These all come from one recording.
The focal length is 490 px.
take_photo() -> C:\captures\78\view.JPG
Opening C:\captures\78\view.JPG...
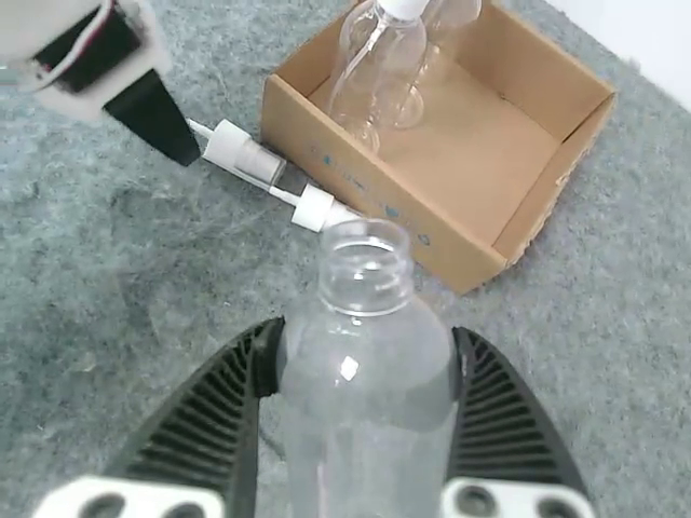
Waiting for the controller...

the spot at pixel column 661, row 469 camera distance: 10.6in
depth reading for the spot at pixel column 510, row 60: 13.1in
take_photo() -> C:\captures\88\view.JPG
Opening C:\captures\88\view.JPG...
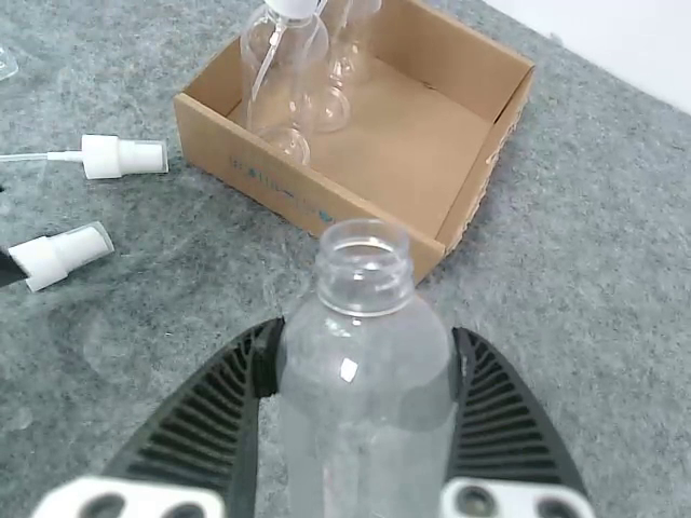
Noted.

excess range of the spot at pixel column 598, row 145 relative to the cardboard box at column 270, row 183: 4.4in
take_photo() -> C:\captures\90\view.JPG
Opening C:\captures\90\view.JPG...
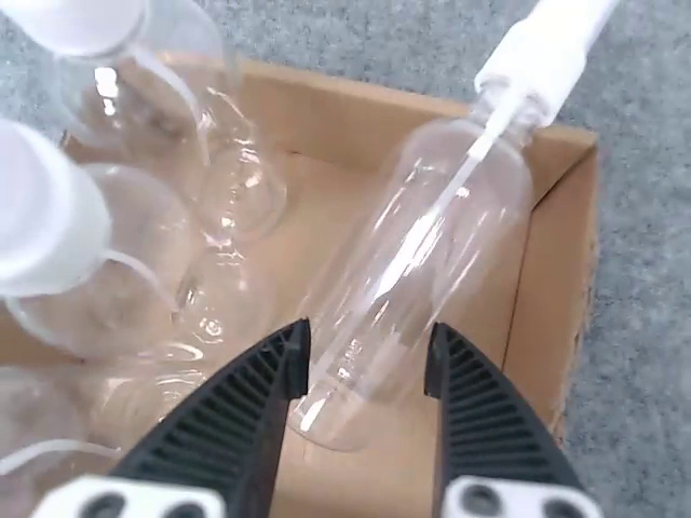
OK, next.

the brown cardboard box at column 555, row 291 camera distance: 6.0in
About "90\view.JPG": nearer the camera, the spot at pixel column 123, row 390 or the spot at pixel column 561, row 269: the spot at pixel column 561, row 269
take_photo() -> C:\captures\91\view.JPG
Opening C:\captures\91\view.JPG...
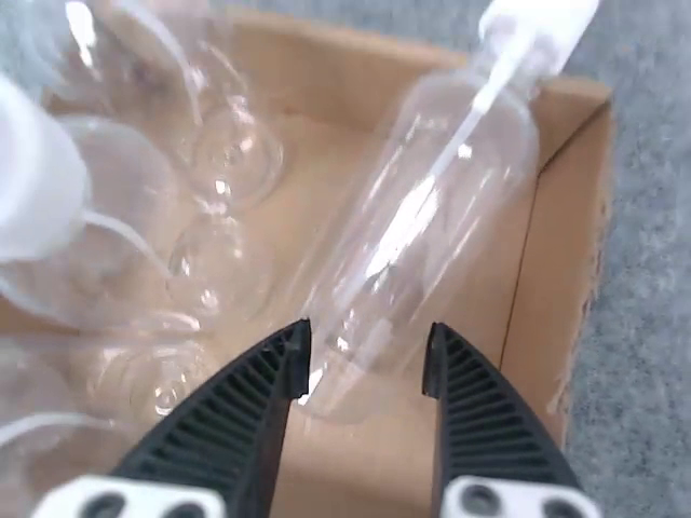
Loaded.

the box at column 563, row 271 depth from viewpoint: 5.7in
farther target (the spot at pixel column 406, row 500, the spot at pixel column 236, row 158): the spot at pixel column 236, row 158
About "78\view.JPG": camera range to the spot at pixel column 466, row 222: 12.1in
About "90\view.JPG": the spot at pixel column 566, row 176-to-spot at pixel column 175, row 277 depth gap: 1.1in
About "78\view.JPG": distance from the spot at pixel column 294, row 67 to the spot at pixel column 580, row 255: 8.4in
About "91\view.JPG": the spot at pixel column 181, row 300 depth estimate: 7.2in
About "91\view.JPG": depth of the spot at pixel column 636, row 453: 6.6in
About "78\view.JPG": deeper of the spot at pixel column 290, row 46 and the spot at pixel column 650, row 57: the spot at pixel column 650, row 57
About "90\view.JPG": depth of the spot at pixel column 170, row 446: 3.4in
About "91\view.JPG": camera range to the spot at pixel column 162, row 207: 7.5in
